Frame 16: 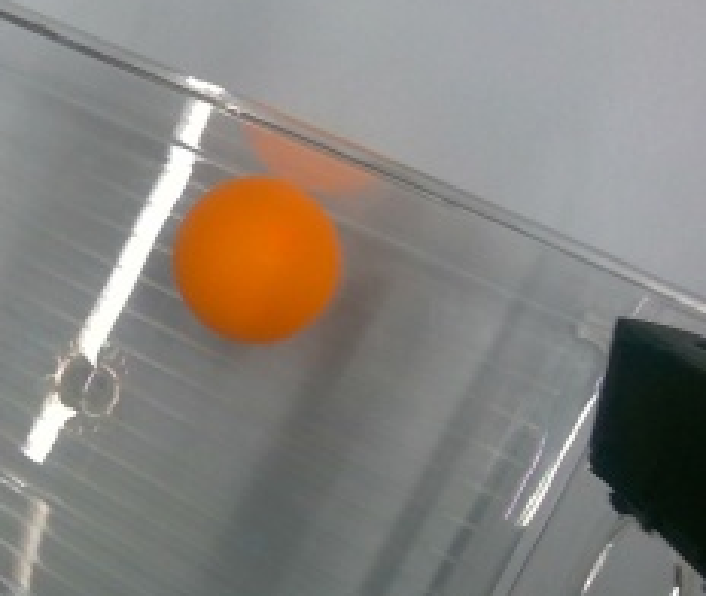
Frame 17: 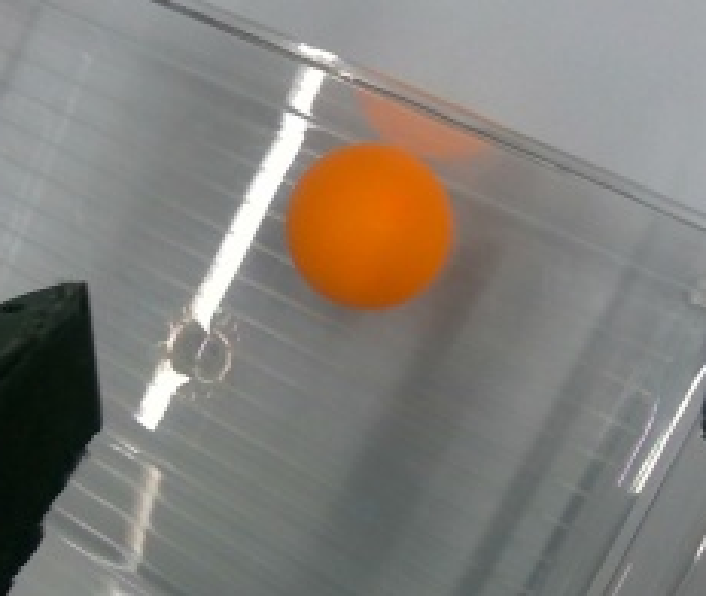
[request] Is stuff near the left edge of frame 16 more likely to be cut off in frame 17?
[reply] no
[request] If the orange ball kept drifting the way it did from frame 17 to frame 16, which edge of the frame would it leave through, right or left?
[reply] left
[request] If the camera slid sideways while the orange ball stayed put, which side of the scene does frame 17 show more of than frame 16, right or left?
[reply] left
